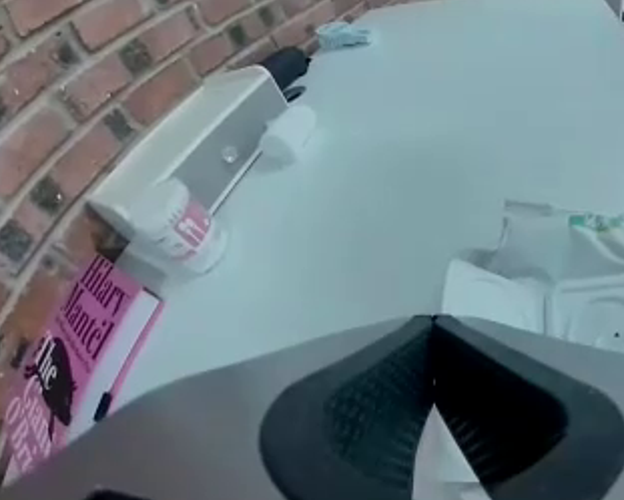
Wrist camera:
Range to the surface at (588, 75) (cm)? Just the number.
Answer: 20.6
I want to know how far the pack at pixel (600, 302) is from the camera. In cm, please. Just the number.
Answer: 11.1
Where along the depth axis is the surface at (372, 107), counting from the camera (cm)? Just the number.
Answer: 34.1
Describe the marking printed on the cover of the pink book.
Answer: It has the name Hilary Mantel in dark letters and a dark silhouette.
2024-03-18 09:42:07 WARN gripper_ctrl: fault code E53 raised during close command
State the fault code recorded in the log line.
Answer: The fault code recorded is E53.
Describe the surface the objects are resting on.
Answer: A plain white tabletop
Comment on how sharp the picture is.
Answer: Somewhat soft and blurry
